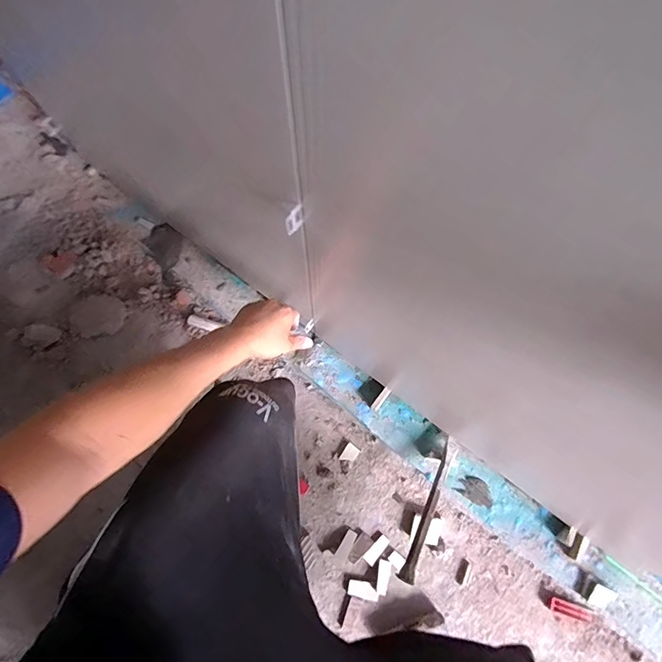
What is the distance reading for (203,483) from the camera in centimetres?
46.8

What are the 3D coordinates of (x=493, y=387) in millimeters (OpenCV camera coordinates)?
(279, 98, 744)

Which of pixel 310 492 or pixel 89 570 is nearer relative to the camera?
pixel 89 570

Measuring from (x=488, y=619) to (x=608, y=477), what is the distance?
30.1cm

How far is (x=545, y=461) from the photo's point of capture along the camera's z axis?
2.346 feet

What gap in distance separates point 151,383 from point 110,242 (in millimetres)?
547

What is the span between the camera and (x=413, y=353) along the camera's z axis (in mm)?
760

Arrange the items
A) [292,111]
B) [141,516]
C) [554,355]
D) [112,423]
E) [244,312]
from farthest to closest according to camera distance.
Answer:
1. [554,355]
2. [244,312]
3. [141,516]
4. [112,423]
5. [292,111]

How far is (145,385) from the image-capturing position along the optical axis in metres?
0.438

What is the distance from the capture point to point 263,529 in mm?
468

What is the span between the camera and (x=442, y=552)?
0.723 metres

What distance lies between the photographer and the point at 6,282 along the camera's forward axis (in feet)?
2.793

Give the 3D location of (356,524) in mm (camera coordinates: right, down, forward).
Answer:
(43, 333, 734)

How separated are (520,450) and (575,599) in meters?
0.244

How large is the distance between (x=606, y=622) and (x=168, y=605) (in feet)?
2.271

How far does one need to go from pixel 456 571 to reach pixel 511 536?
0.110 meters

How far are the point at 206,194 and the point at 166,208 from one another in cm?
9.7

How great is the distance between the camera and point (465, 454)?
73.4 cm

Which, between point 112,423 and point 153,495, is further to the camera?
point 153,495

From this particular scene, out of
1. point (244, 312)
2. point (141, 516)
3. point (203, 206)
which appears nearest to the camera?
point (141, 516)

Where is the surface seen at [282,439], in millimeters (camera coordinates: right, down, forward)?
(-59, 130, 515)

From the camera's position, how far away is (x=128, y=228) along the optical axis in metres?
0.863
